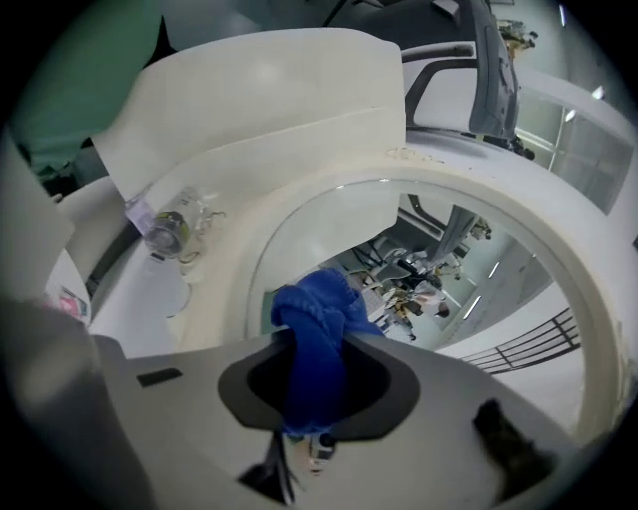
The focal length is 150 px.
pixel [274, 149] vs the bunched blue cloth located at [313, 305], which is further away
pixel [274, 149]
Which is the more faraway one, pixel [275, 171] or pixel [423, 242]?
pixel [423, 242]
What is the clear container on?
a white surface
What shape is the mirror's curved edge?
round
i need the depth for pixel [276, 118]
26.1 centimeters
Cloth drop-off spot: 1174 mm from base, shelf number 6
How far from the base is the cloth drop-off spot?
1174 mm
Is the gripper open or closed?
closed, holding something
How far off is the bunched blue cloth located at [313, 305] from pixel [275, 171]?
33.9 centimeters
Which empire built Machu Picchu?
the Inca Empire
